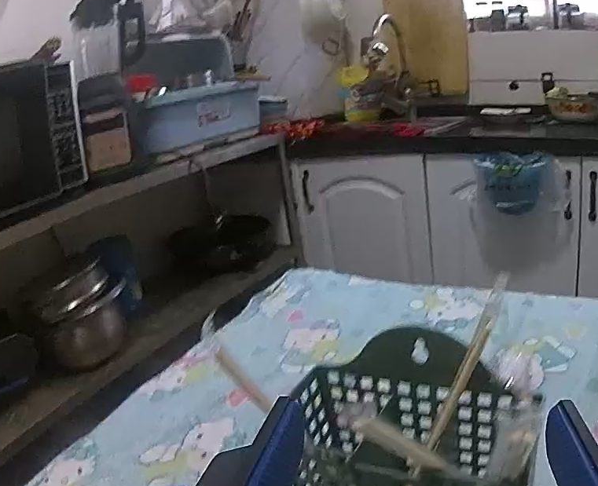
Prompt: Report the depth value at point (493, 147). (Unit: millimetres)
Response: 1101 mm

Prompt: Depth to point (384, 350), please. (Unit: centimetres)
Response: 32.8 cm

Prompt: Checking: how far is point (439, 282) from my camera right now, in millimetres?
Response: 1313 mm

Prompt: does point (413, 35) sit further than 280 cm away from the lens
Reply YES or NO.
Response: NO

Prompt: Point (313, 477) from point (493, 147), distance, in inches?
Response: 39.3 in

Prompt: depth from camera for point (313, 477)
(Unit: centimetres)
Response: 31.3 cm

